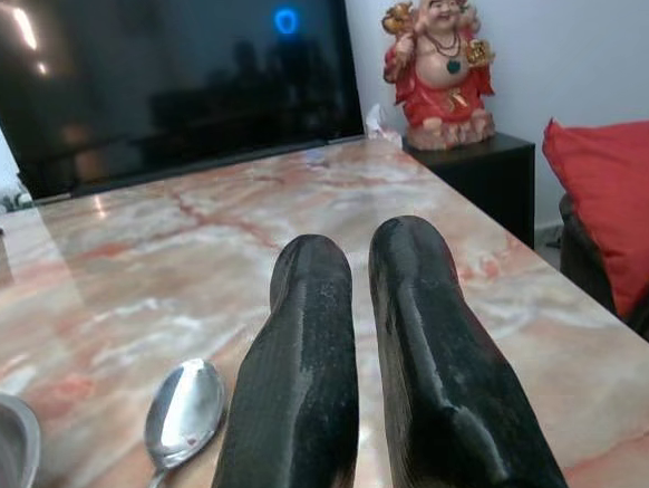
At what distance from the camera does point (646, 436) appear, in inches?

I'd estimate 8in.

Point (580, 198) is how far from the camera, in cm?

82cm or so.

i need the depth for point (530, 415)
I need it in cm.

I'd say 6cm.

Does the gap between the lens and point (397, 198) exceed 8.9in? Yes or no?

Yes

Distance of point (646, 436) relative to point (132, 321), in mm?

I get 348mm.

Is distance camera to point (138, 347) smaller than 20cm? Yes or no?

No

